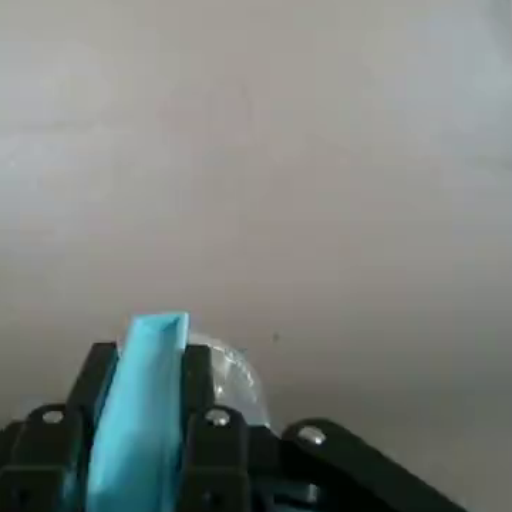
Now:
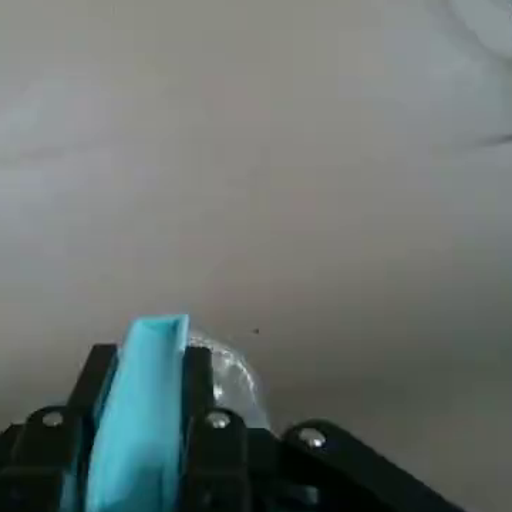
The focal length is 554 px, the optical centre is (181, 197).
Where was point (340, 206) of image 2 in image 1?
[375, 216]
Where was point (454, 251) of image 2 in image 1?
[489, 275]
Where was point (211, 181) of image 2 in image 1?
[242, 174]
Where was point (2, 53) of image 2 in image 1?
[32, 12]
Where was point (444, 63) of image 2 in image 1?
[497, 78]
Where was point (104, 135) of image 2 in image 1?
[133, 113]
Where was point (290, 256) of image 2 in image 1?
[318, 263]
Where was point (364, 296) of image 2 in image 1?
[391, 313]
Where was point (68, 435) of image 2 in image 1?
on the gripper
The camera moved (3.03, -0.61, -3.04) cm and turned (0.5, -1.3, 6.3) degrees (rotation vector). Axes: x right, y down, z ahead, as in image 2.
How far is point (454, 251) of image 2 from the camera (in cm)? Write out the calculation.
In image 1: (489, 275)
Lens distortion: small
Corrected for the turn = (489, 275) rotated by (-0.5, 1.3, -6.3) degrees = (513, 246)
Shift in x = 513 - 454 = 59 px
Pixels from centre = 513 - 181 = 332 px
Depth = (focal length * move right - pixels from centre * move ahead) / shift = (554 * 3.03 - 332 * (-3.04)) / 59 = (1678.62 - (-1009.28)) / 59 = 2687.9 / 59 = 45.6 cm
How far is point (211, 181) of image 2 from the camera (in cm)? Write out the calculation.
In image 1: (242, 174)
Lens distortion: small
Corrected for the turn = (242, 174) rotated by (-0.5, 1.3, -6.3) degrees = (252, 172)
Shift in x = 252 - 211 = 41 px
Pixels from centre = 252 - 181 = 71 px
Depth = (focal length * move right - pixels from centre * move ahead) / shift = (554 * 3.03 - 71 * (-3.04)) / 41 = (1678.62 - (-215.84)) / 41 = 1894.46 / 41 = 46.2 cm
